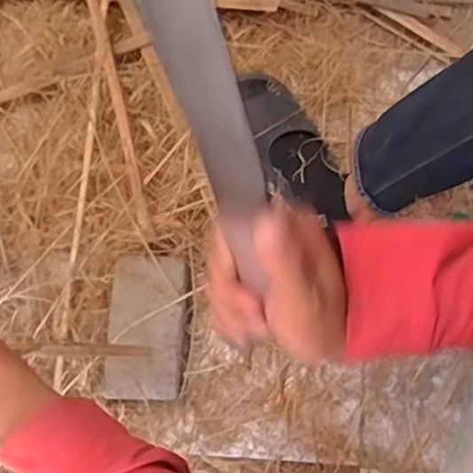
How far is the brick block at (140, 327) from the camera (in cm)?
85.9
